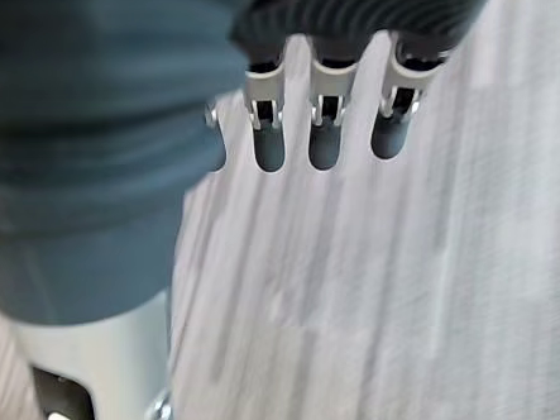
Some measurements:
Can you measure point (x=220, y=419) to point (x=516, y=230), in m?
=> 0.60 m.
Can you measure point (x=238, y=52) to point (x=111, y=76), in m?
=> 0.03 m.
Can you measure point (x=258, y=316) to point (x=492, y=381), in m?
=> 0.40 m.
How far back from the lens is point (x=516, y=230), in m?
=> 0.63 m.
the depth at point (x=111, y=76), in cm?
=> 4 cm.
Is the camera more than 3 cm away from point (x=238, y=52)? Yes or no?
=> Yes.
